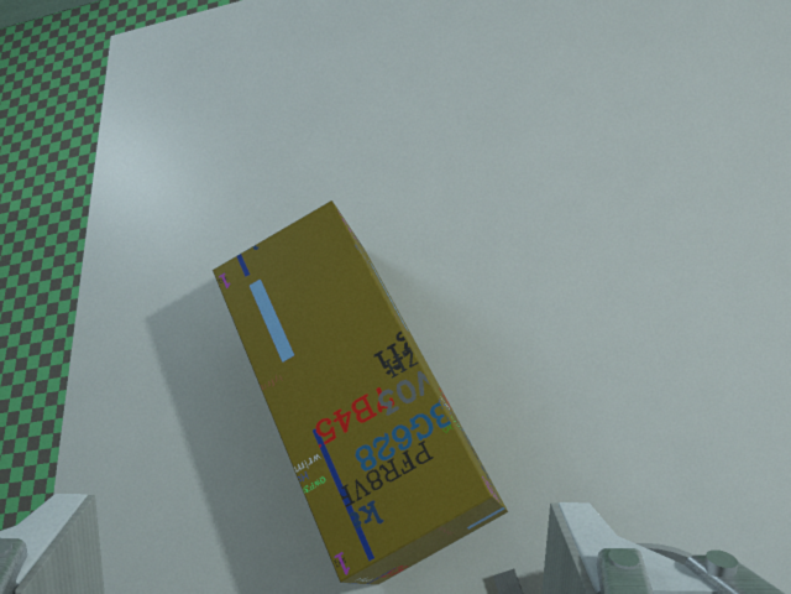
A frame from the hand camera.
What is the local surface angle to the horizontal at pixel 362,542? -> Approximately 0°.
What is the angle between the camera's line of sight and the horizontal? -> Approximately 63°.
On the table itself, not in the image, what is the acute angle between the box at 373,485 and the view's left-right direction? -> Approximately 64°.
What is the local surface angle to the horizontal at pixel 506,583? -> Approximately 0°.
